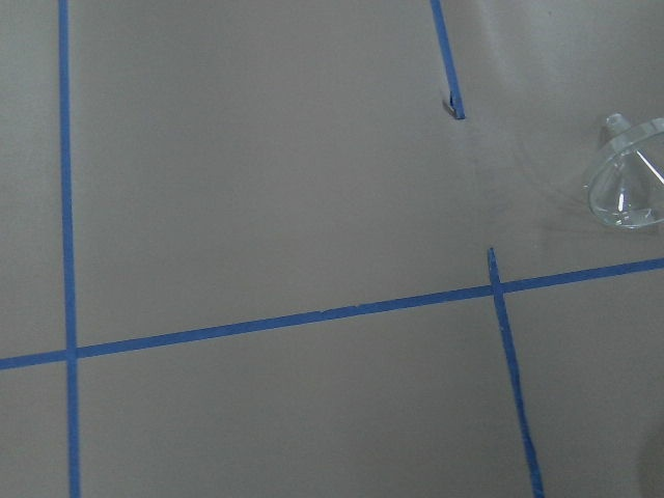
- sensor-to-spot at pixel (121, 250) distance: 18.5 inches
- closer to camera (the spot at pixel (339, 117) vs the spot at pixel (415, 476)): the spot at pixel (415, 476)
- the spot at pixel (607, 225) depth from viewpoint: 18.5 inches
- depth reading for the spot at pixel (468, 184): 18.9 inches
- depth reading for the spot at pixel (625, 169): 18.9 inches
